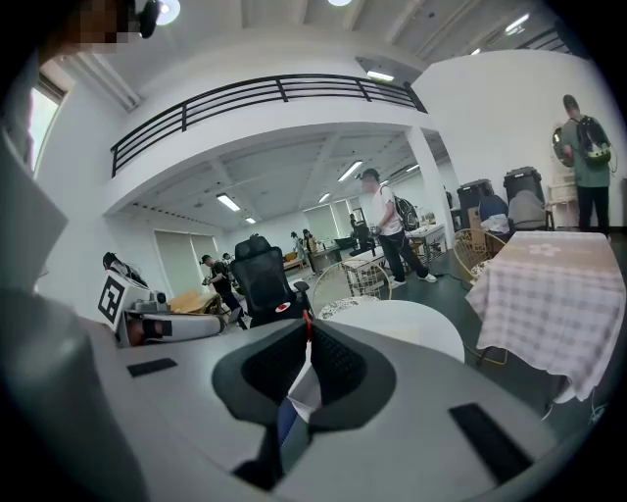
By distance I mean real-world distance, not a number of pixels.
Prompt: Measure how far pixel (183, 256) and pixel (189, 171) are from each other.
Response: Measured in 3D, the distance from pixel (183, 256) to pixel (189, 171) is 2.59 m.

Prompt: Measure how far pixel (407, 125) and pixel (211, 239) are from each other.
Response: Measured in 3D, the distance from pixel (407, 125) to pixel (211, 239) is 6.54 m.

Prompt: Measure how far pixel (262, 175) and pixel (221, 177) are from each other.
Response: Measured in 3D, the distance from pixel (262, 175) to pixel (221, 177) is 0.84 m.

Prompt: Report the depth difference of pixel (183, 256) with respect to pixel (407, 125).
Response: The range offset of pixel (183, 256) beyond pixel (407, 125) is 1.44 m.

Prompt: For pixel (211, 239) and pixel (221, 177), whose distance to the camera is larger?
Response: Between pixel (211, 239) and pixel (221, 177), the object deeper in the scene is pixel (211, 239).

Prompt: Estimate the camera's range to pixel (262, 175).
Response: The distance from the camera to pixel (262, 175) is 2.85 m.

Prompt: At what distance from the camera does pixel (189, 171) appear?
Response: The z-distance from the camera to pixel (189, 171) is 1.85 m.

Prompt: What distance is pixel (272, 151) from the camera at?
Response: Pixel (272, 151) is at a depth of 2.32 m.

